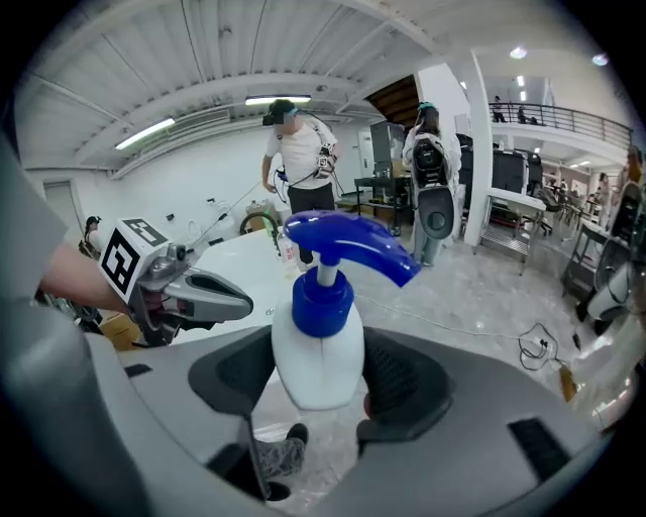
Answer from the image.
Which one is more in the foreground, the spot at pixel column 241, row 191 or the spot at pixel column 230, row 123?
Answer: The spot at pixel column 230, row 123.
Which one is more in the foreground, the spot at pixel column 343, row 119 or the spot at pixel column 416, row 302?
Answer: The spot at pixel column 416, row 302.
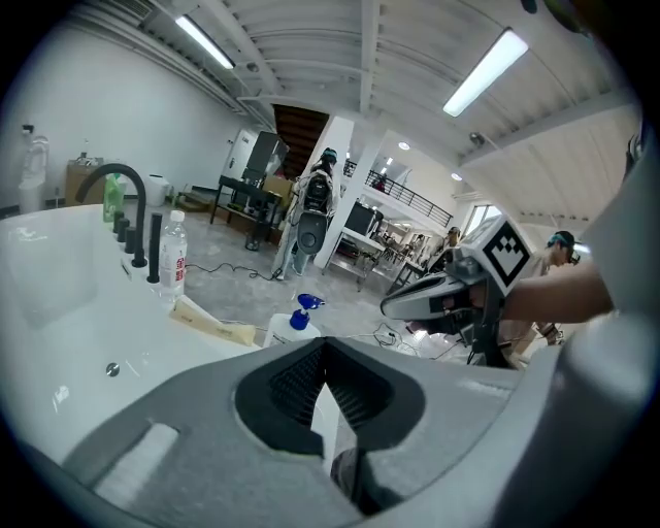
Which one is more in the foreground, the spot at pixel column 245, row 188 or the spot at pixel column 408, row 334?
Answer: The spot at pixel column 408, row 334.
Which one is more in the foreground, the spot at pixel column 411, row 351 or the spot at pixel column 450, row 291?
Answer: The spot at pixel column 450, row 291.
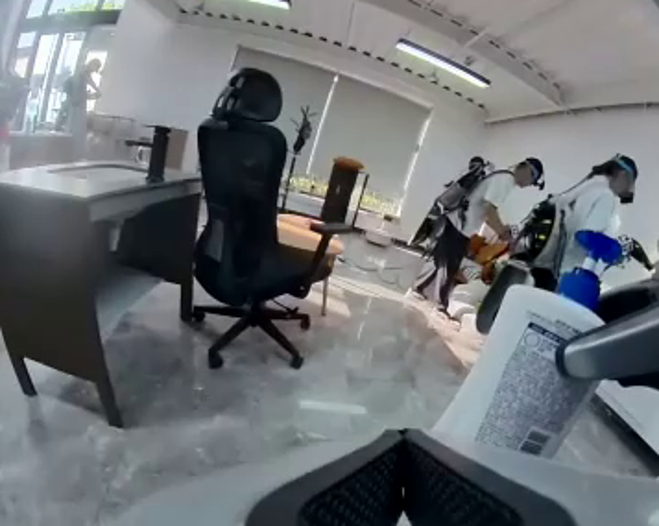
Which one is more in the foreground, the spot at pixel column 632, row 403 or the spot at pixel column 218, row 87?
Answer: The spot at pixel column 632, row 403.
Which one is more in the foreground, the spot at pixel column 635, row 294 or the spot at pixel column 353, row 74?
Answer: The spot at pixel column 635, row 294.
